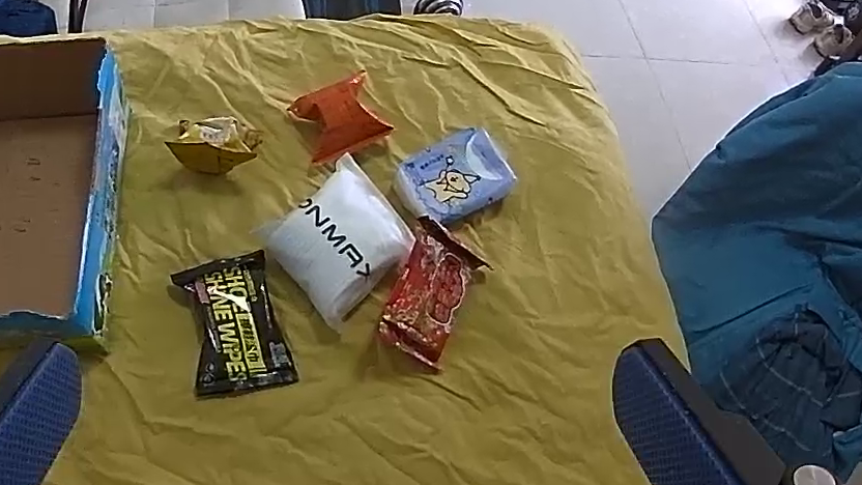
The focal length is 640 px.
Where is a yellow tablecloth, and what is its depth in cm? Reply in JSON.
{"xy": [352, 473], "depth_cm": 45.9}
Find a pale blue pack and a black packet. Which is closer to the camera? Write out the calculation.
Pale blue pack: at (456, 174), depth ≈ 57.2 cm
Black packet: at (241, 322), depth ≈ 50.9 cm
Compare the depths: 50.9 < 57.2
Answer: black packet
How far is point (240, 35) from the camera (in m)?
0.676
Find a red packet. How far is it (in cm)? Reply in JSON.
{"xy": [428, 298], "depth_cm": 50.4}
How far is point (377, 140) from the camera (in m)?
0.604
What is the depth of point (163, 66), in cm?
63.6
